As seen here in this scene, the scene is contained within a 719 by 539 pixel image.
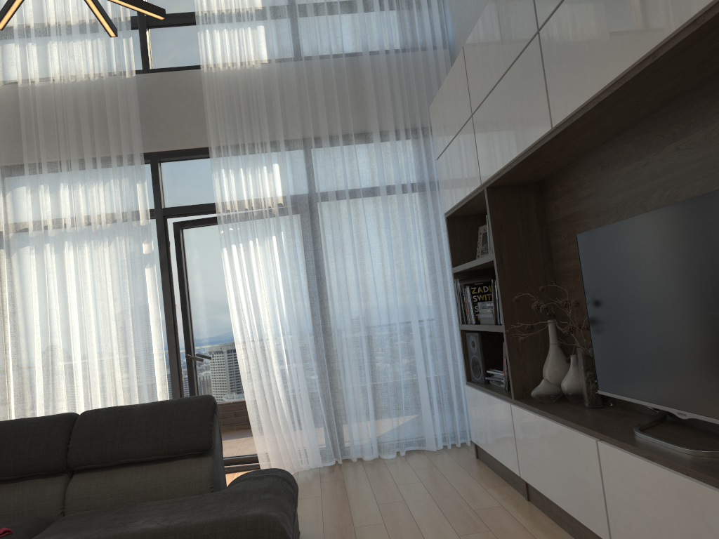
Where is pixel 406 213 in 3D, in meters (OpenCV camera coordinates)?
(0.36, -0.44, 4.80)

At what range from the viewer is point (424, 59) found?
492 cm

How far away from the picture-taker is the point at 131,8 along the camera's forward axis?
1725 millimetres

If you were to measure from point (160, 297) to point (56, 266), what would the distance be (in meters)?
0.76

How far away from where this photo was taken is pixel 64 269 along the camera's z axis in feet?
14.7

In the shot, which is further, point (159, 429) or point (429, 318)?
point (429, 318)

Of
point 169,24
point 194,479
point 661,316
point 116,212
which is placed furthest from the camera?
point 169,24

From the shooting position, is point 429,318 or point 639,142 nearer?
point 639,142

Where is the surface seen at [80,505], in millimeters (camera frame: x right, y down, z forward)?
(-1212, 1026, 2705)

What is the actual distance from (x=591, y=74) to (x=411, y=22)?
10.4 feet

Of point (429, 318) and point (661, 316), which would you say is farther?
point (429, 318)

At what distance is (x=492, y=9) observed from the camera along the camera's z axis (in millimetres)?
2907

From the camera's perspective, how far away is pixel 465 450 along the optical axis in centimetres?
453

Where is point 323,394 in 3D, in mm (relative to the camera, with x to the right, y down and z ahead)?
(-268, 930, 4623)

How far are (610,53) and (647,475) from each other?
52.2 inches

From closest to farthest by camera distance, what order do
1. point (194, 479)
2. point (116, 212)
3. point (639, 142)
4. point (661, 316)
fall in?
point (661, 316), point (639, 142), point (194, 479), point (116, 212)

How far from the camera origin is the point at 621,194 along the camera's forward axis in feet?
8.48

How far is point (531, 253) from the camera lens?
336 centimetres

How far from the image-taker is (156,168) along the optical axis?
15.7 feet

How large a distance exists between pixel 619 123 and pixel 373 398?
2883 mm

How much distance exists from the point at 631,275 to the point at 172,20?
4113mm

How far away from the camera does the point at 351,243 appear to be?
4651 millimetres

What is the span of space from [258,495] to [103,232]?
2751 mm
